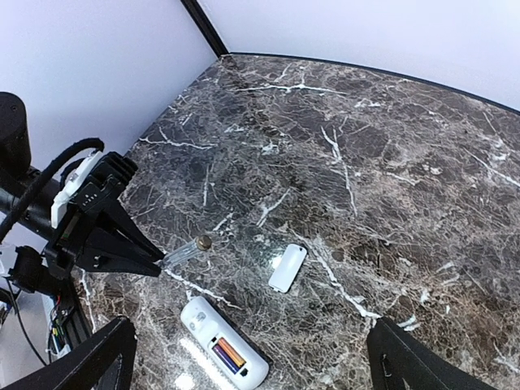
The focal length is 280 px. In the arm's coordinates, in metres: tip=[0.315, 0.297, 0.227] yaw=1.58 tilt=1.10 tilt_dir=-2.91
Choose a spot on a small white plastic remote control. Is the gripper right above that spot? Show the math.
Small white plastic remote control: pixel (236, 357)
Going straight down, the gripper lands at: (334, 350)
Gap right in the image ~ -0.109 m
Gap up in the image ~ -0.002 m
Image right, in the arm's axes = (cos(yaw), sin(yaw)) = (cos(1.58), sin(1.58)) = (-0.009, 1.000)
Image up, in the arm's axes = (-sin(yaw), cos(yaw)) = (-1.000, -0.009)
Move = gap right * image right + gap up * image up = -0.109 * (-0.009, 1.000) + (-0.002) * (-1.000, -0.009) = (0.003, -0.109) m
Goal = tip + move = (0.315, 0.297) + (0.003, -0.109) = (0.318, 0.188) m
Distance to move = sqrt(0.003**2 + (-0.109)**2) = 0.109 m
Lined up (within 0.02 m)? 0.109 >= 0.02, so no
